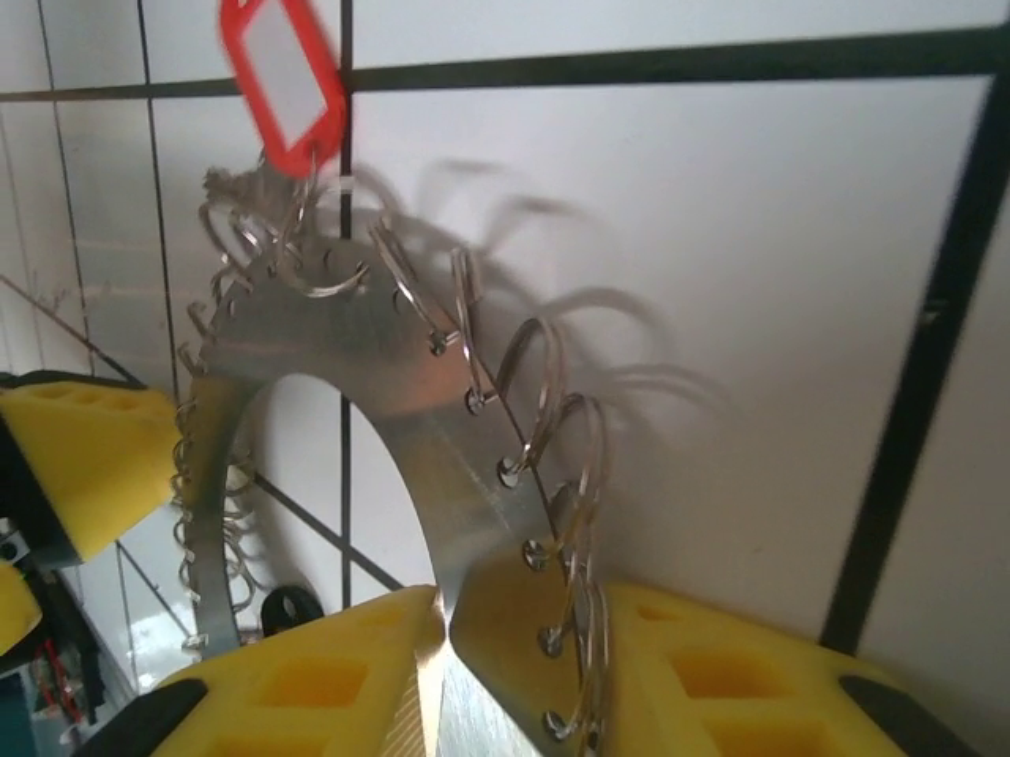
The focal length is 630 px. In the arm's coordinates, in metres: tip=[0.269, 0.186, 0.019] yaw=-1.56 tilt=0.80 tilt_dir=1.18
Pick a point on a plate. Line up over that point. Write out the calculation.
Plate: pixel (474, 458)
Spot straight below the gripper: (518, 614)
Gap right in the image ≈ -0.009 m
Gap up in the image ≈ 0.022 m
Image right, in the arm's axes = (cos(yaw), sin(yaw)) = (cos(-1.56), sin(-1.56)) = (0.011, -1.000)
Image up, in the arm's axes = (-sin(yaw), cos(yaw)) = (1.000, 0.011)
Move = gap right × image right + gap up × image up = -0.009 × (0.011, -1.000) + 0.022 × (1.000, 0.011) = (0.022, 0.009) m
Target = tip + move = (0.269, 0.186) + (0.022, 0.009) = (0.291, 0.195) m
Length of the move = √(0.022² + 0.009²) = 0.024 m
Lined up already (within 0.02 m)? 0.024 ≥ 0.02, so no
